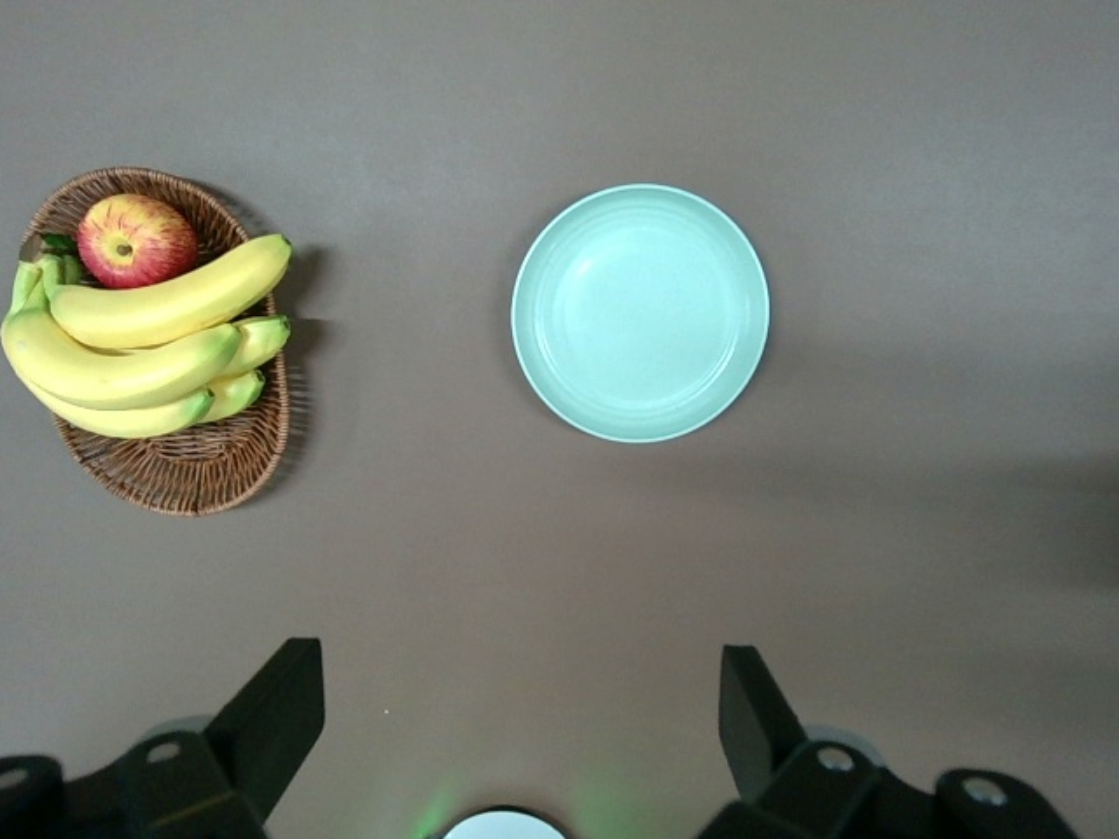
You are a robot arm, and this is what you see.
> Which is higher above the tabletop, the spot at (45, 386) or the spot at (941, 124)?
The spot at (45, 386) is higher.
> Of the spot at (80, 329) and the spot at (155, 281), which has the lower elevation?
It's the spot at (155, 281).
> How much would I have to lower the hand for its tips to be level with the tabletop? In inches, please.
I'd estimate 16.4 inches.
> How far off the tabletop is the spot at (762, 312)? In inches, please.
It's 0.7 inches up.
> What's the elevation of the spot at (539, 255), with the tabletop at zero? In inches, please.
It's 0.7 inches up.
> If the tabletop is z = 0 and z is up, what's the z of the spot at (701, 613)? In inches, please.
Its height is 0.0 inches.
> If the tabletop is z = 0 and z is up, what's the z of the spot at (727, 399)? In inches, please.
Its height is 0.7 inches.
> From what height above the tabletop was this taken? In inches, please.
It's 22.1 inches up.
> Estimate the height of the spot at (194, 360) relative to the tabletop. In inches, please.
It's 3.8 inches up.
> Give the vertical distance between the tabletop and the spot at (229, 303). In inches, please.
It's 3.0 inches up.
